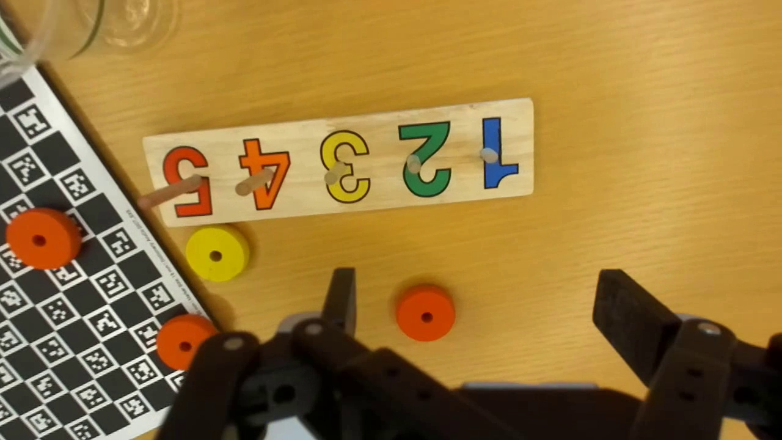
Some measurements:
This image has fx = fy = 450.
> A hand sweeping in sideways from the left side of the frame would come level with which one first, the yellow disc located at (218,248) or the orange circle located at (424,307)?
the yellow disc
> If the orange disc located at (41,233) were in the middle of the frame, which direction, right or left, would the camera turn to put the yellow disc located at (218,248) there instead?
right
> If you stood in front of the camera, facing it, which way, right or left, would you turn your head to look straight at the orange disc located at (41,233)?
right
